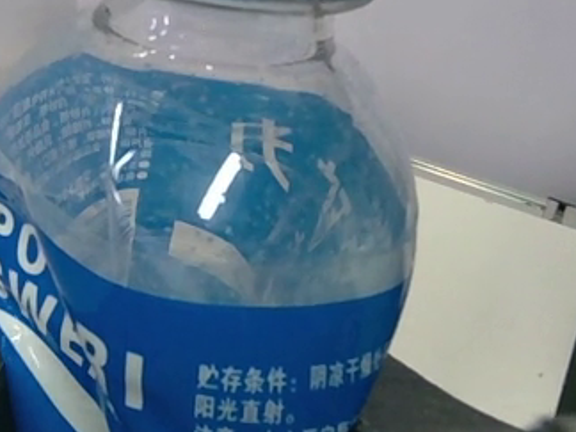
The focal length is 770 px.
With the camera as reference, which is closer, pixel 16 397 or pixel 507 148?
pixel 16 397

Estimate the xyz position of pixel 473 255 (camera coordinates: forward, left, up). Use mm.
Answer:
(772, -176, -37)

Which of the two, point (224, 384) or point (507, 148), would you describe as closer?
point (224, 384)

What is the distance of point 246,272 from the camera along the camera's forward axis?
6.8 cm

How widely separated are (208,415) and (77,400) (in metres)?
0.015

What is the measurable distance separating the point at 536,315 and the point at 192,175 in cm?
69.8

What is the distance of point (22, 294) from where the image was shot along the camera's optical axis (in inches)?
2.98

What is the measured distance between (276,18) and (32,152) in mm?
28

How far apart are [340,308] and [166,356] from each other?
16 millimetres

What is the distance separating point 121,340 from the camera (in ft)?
0.229

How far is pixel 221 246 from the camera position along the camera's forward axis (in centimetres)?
6.8

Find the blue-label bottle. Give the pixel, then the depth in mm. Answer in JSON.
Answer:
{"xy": [194, 283], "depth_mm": 67}

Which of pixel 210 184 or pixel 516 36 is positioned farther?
pixel 516 36

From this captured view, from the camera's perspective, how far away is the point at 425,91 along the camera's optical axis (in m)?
0.872

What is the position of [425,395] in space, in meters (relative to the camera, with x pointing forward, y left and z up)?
(0.086, -0.014, -0.019)

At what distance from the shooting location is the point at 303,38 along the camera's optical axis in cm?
7.8

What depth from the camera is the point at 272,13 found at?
0.076m

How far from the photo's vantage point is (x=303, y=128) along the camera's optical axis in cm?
7.5
